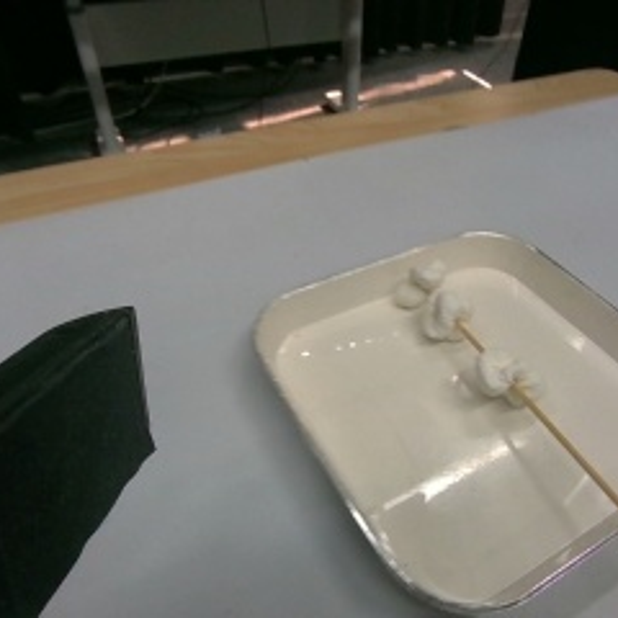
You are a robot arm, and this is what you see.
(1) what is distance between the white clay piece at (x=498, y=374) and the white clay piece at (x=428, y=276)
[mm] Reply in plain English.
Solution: Approximately 70 mm.
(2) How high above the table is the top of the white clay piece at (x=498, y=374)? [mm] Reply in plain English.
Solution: Its top is 16 mm up.
